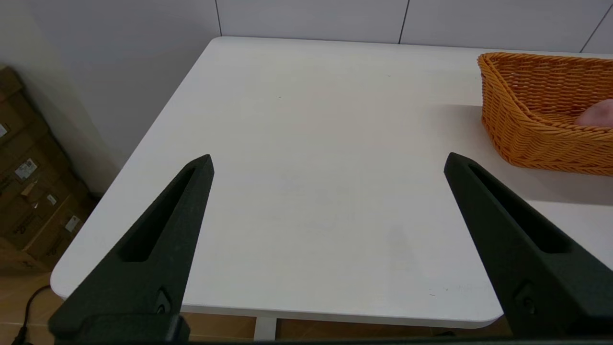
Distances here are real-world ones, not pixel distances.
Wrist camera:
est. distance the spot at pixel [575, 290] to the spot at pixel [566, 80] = 0.539 meters
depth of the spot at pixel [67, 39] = 0.709 meters
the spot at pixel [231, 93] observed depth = 0.507 meters
